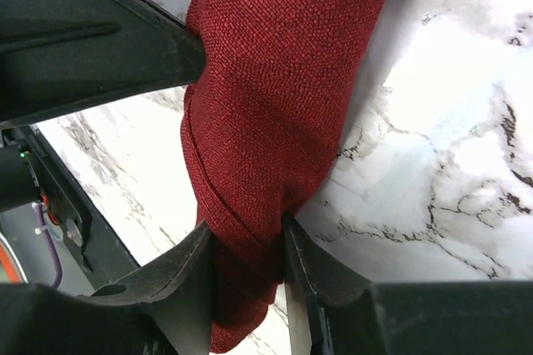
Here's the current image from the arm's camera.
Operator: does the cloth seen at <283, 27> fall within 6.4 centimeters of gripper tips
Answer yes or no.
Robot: No
